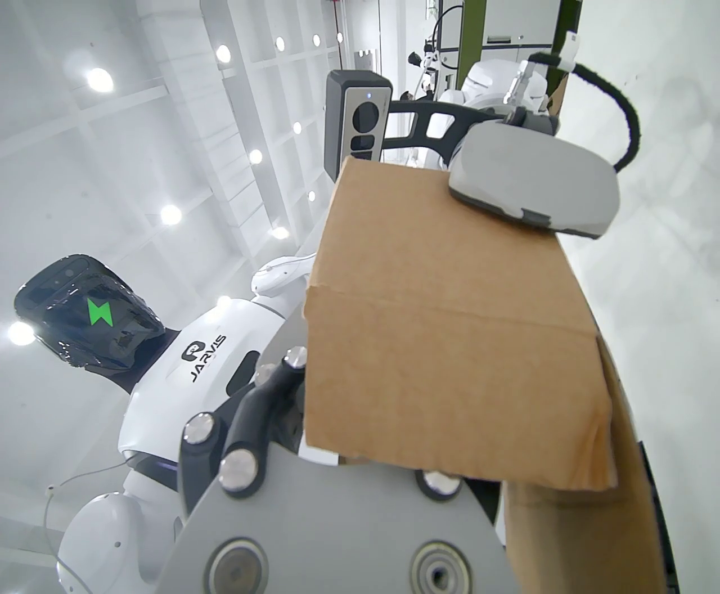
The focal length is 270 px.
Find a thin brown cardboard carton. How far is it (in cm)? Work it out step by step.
Location: (453, 345)
Edges: (306, 302), (596, 344)
Size in the image = √((596 - 306)² + (344 - 302)²) = 293 px
Actual size ≈ 7.5 cm
Depth = focal length × actual size / size in the image = 270 × 7.5 / 293 = 6.9 cm
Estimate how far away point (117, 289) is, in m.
0.460
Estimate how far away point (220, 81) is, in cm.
394.4
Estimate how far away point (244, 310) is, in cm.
43.9
